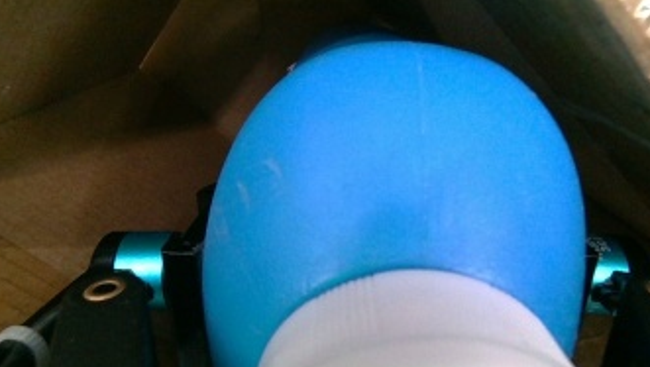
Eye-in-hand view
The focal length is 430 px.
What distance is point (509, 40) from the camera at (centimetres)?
6.9
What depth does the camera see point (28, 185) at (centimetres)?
9.3
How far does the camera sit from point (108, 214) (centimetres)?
10.5
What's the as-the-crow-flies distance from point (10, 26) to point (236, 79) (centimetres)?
12.5
